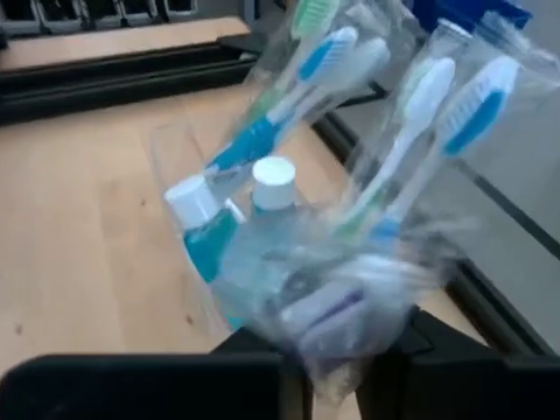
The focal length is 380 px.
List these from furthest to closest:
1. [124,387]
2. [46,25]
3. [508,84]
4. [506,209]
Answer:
[46,25], [506,209], [508,84], [124,387]

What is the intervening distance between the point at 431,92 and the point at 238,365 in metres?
0.117

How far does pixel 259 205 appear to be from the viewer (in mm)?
204

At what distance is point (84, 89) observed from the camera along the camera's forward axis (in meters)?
0.382

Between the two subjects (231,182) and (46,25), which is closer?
(231,182)

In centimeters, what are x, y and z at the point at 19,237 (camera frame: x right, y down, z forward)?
(-19.0, 2.0, 27.7)

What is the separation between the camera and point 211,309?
244 mm

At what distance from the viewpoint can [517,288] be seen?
1.231m

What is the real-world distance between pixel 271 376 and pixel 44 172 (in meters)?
0.354

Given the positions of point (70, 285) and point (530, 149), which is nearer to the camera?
point (70, 285)

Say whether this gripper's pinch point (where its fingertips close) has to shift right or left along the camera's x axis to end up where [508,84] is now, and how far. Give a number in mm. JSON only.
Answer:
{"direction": "right", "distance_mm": 55}

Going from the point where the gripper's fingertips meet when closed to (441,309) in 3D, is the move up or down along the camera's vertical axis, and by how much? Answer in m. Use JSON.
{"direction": "down", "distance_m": 0.049}

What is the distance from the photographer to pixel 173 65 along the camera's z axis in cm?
43.4

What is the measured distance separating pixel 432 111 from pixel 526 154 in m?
2.003

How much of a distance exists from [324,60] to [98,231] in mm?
212

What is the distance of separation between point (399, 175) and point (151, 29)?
49.0 centimetres

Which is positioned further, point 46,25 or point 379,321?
point 46,25

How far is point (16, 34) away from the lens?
5.506 feet

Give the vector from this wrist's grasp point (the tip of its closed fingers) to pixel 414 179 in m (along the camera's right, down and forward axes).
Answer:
(0.033, -0.030, 0.021)

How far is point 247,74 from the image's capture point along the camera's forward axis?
428 millimetres

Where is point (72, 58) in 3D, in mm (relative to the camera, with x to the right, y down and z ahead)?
(-237, -173, 435)

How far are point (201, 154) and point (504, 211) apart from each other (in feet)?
4.943

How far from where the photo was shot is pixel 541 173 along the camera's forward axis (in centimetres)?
167.3

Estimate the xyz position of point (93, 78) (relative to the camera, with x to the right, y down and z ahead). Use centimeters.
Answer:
(-19.7, -13.9, 40.3)

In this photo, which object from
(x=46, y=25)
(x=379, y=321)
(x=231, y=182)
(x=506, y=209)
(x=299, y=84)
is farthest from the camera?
(x=46, y=25)

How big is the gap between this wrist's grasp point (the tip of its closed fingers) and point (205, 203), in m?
0.104

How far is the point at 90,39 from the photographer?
0.484m
